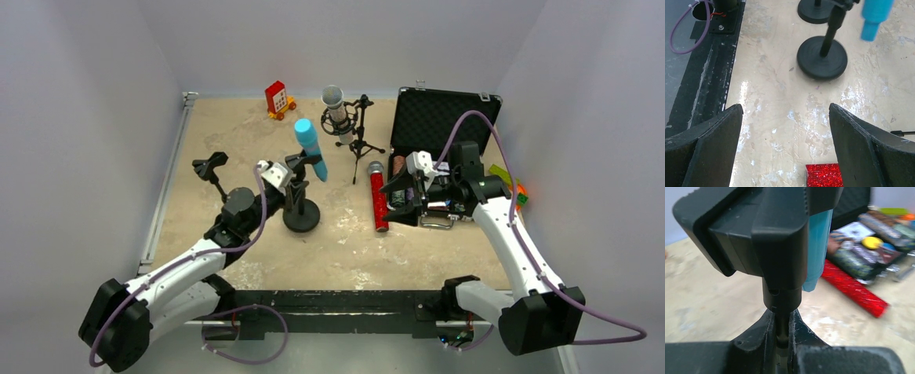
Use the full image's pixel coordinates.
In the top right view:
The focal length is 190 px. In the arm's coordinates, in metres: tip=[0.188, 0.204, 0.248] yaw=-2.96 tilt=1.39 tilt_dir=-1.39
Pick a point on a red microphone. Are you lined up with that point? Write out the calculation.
Red microphone: pixel (822, 174)
Spot straight below the gripper: (789, 170)
Gap right in the image ≈ 0.055 m
Gap up in the image ≈ -0.012 m
Image right, in the arm's axes = (cos(yaw), sin(yaw)) = (cos(-2.96), sin(-2.96)) = (-0.984, -0.181)
Image up, in the arm's axes = (-sin(yaw), cos(yaw)) = (0.181, -0.984)
Move = gap right × image right + gap up × image up = 0.055 × (-0.984, -0.181) + (-0.012) × (0.181, -0.984) = (-0.056, 0.002) m
New position = tip + move = (0.188, 0.204) + (-0.056, 0.002) = (0.132, 0.206) m
Distance to move = √((-0.056)² + 0.002²) = 0.056 m
Lined up (within 0.02 m)? 0.056 ≥ 0.02, so no
